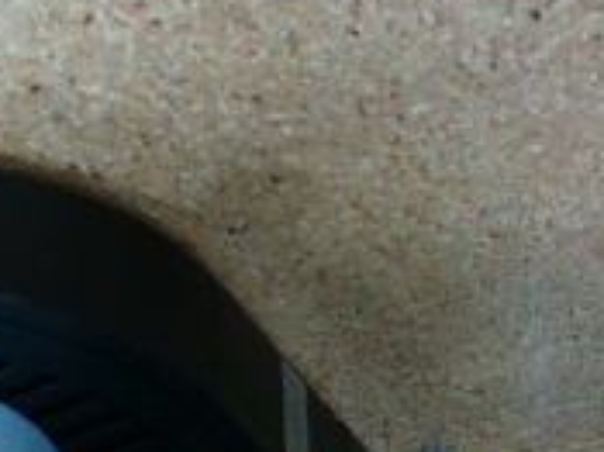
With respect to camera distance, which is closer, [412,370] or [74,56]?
[74,56]

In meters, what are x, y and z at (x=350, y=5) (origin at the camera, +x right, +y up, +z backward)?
(0.007, 0.033, -0.156)

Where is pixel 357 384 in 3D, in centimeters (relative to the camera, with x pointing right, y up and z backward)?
(1.1, -3.3, -21.8)

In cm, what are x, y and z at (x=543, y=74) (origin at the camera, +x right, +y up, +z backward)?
(3.8, 2.4, -16.6)

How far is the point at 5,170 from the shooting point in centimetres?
17.1

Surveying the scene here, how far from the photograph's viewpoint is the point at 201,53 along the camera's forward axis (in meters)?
0.161

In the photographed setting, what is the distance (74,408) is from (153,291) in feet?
0.074

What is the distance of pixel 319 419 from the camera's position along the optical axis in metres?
0.211

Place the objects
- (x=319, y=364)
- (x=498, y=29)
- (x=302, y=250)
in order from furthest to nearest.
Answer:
1. (x=319, y=364)
2. (x=302, y=250)
3. (x=498, y=29)

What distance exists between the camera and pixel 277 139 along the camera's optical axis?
173 millimetres

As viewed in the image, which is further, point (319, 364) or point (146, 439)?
point (319, 364)

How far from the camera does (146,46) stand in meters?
0.160

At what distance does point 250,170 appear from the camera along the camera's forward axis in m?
0.177

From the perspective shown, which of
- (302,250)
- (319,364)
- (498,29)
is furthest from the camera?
(319,364)

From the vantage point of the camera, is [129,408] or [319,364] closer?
[129,408]

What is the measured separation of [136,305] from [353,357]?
0.060 meters

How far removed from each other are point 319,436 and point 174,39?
88 millimetres

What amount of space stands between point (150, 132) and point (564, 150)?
69mm

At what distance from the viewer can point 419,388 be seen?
0.219 m

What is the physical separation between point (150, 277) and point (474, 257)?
2.38 inches

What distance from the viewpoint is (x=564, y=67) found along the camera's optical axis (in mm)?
165

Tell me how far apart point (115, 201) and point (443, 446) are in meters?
0.098

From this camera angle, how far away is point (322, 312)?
0.202 meters
